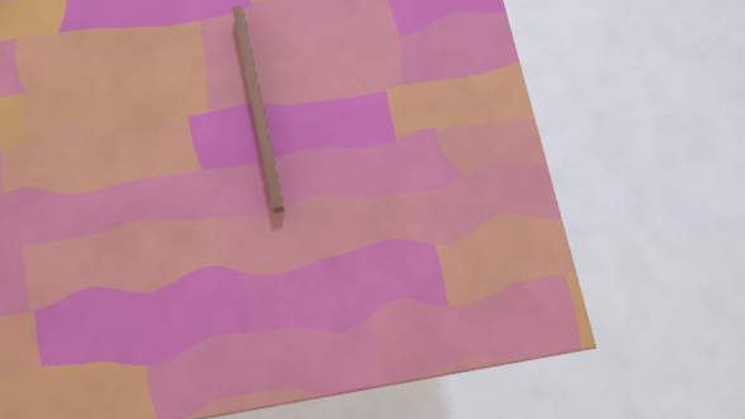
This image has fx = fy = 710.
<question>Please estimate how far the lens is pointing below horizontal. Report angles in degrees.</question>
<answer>77</answer>
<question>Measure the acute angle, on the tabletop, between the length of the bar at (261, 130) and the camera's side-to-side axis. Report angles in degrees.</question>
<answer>77</answer>
